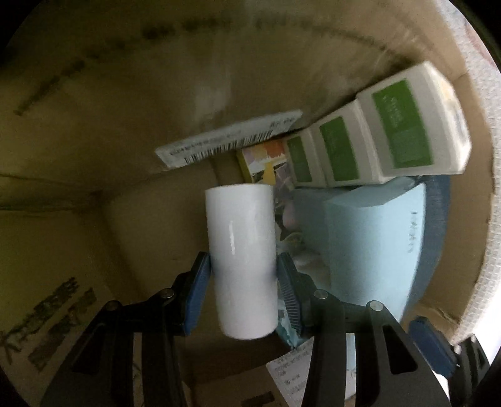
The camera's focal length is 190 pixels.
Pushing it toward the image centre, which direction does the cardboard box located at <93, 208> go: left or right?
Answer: right
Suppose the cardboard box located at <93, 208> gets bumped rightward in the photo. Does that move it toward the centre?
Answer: yes
